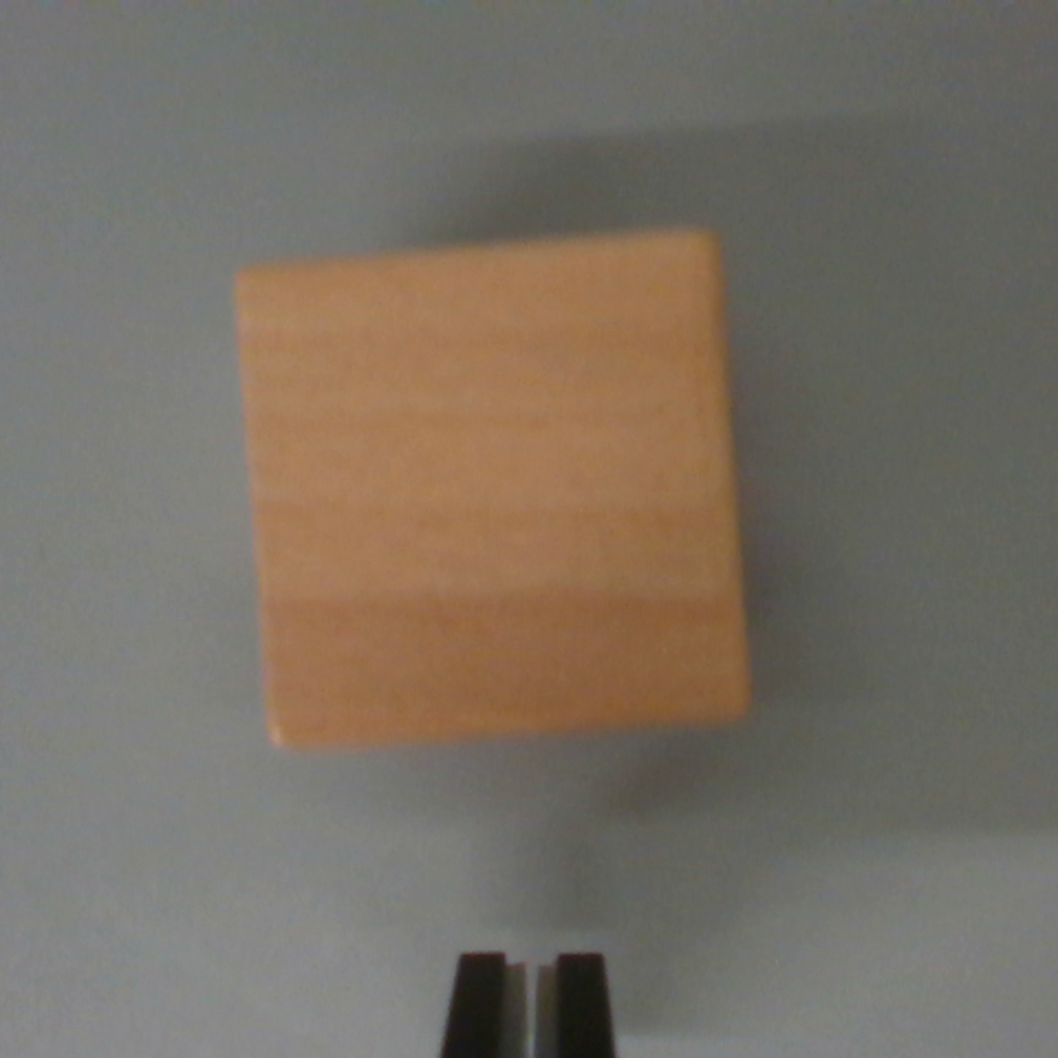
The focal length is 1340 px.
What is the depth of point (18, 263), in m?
0.164
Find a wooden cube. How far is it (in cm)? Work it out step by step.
Pixel: (490, 439)
Opposite edges: (476, 248), (509, 734)
Apparent span = √((509 - 476)² + (734 - 248)²) = 487 px
Physical span ≈ 4.4 cm
Distance from the camera = focal length × physical span / apparent span = 1340 × 4.4 / 487 = 12.1 cm
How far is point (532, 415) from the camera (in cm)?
12.0
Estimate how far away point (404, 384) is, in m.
0.120
